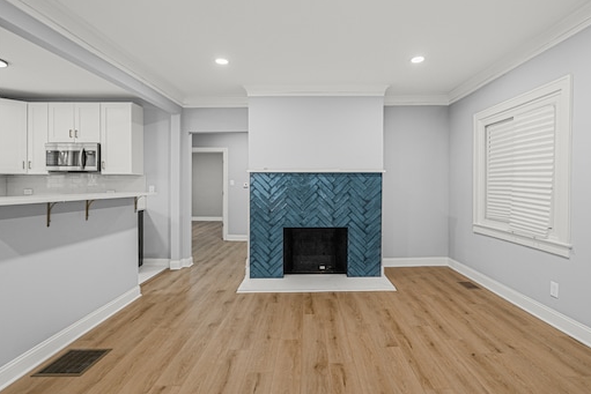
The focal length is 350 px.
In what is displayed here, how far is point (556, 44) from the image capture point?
3.07 meters

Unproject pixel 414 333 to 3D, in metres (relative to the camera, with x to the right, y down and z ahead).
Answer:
(1.04, 1.19, 2.93)

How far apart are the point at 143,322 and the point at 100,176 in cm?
290

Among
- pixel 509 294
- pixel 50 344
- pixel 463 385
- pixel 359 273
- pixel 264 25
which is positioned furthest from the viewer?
pixel 359 273

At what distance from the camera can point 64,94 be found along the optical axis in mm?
4997

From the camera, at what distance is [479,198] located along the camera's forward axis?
4453mm

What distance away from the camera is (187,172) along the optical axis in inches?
219

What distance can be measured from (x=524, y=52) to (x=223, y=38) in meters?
2.95

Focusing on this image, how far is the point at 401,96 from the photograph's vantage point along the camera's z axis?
5.31 metres

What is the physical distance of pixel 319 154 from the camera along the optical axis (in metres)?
4.86

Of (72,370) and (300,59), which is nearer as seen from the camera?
(72,370)

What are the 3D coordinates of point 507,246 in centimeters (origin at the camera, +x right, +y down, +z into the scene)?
(237, 56, 378)

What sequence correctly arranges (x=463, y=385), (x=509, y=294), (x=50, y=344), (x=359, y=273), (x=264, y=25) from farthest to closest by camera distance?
(x=359, y=273) > (x=509, y=294) > (x=264, y=25) > (x=50, y=344) > (x=463, y=385)

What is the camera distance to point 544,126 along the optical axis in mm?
3243

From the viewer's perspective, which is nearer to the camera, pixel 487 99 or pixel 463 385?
pixel 463 385

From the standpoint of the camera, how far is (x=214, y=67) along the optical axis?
13.7 feet

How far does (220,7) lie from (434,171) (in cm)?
393

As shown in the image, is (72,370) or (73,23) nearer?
(72,370)

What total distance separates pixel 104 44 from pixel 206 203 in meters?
8.18

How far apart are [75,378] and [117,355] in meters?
0.34

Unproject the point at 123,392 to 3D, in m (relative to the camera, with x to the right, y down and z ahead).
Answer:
(-1.06, 1.20, 2.13)

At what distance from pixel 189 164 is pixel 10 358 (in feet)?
12.0

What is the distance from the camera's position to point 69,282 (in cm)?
288
